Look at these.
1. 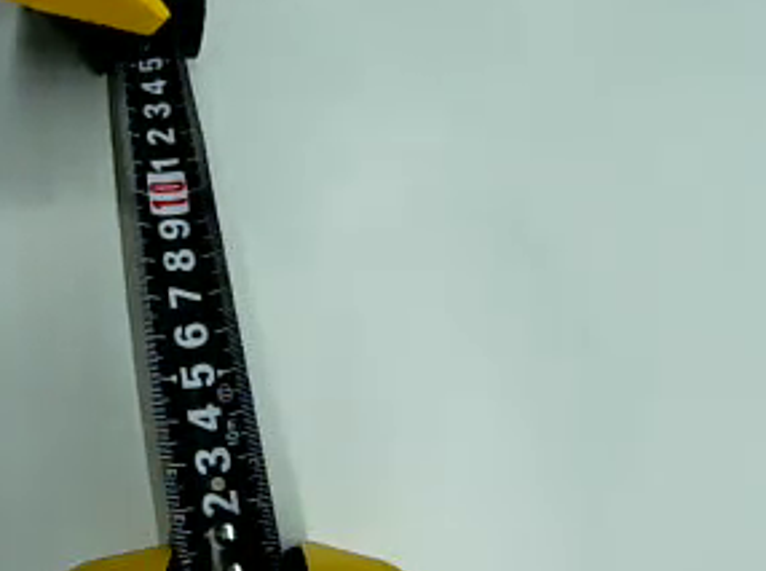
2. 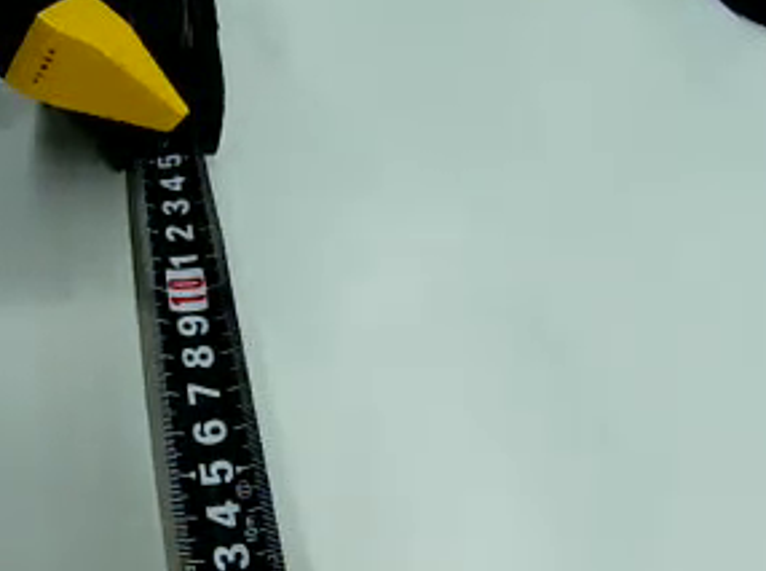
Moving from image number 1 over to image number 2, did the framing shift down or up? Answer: up
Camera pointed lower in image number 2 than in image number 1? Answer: no
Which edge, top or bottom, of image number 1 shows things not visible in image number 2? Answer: bottom
